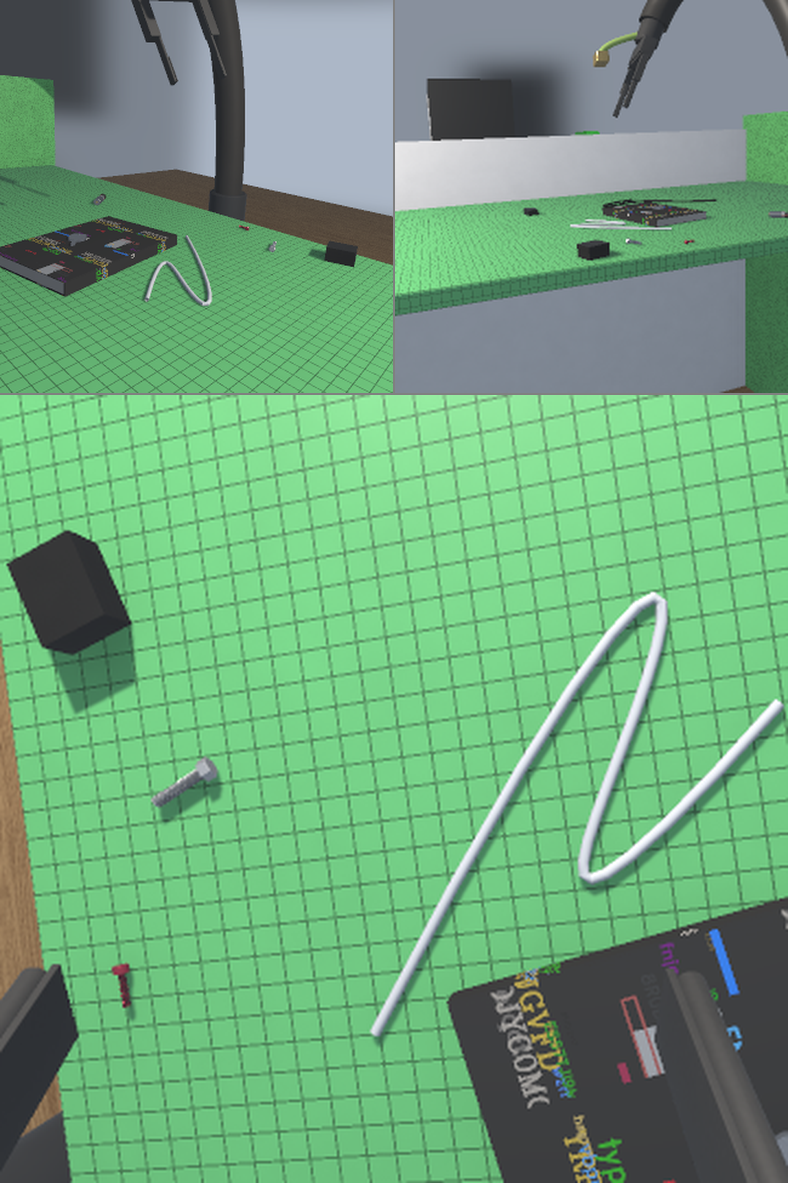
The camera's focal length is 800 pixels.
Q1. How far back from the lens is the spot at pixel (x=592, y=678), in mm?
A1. ~339 mm

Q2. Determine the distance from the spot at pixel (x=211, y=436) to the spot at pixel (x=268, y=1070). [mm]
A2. ~296 mm

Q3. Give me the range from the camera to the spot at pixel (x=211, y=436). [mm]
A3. ~378 mm

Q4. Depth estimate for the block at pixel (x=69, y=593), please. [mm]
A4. ~370 mm

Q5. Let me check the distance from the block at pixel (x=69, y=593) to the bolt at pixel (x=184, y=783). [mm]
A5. ~99 mm

